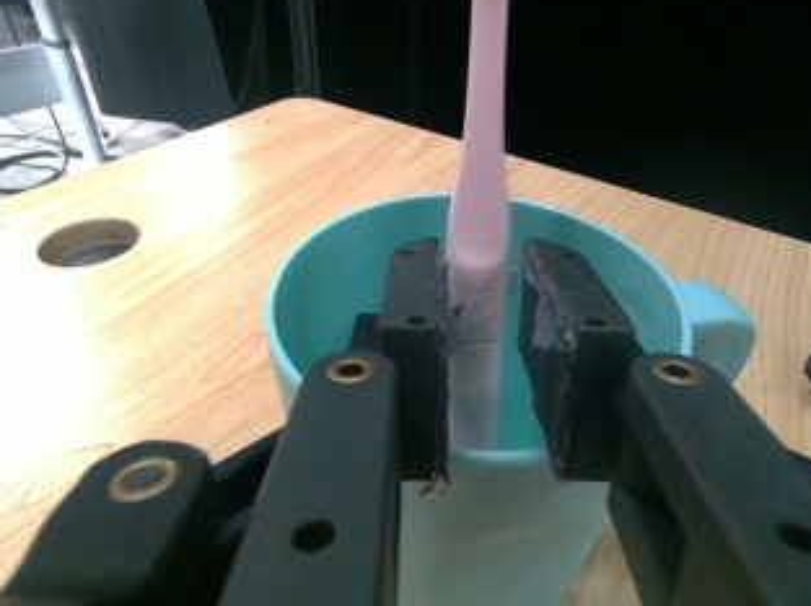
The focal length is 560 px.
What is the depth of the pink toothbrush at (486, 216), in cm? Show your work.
Physical size: about 1.0 cm
Endpoints: (449, 216), (509, 216)
Size in the image = 509 - 449 = 60 px
Distance = focal length * physical size / size in the image = 560 * 1.0 / 60 = 9.3 cm
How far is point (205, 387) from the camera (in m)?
0.226
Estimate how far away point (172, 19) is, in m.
1.427
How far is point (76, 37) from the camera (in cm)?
161.3
